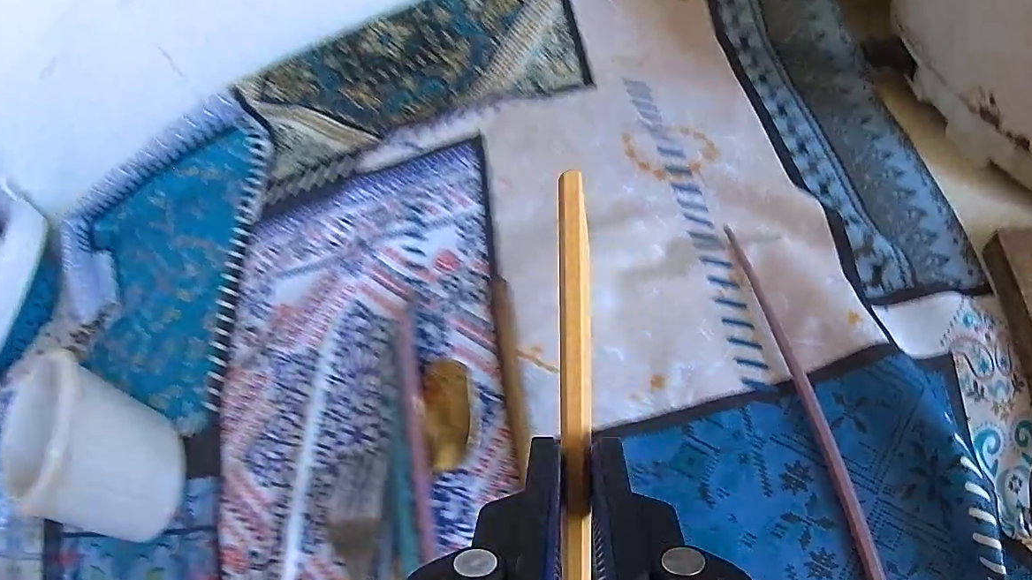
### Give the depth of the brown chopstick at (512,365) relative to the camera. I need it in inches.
9.3 in.

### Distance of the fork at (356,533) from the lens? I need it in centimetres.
21.8 cm.

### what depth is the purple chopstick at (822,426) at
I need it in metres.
0.197 m.

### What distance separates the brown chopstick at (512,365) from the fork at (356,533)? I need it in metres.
0.104 m.

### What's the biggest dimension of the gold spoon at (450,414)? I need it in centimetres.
4.9 cm.

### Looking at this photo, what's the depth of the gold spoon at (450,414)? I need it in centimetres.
22.6 cm.

